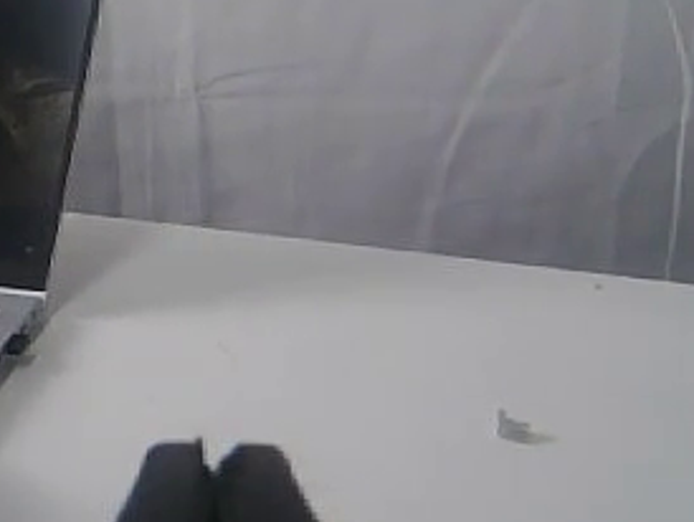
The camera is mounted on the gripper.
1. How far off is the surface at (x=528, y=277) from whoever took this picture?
75.3 centimeters
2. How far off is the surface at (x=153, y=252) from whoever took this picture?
74.6 centimeters
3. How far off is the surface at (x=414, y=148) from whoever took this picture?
83.6 centimeters
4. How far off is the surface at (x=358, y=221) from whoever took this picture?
86.0 centimeters
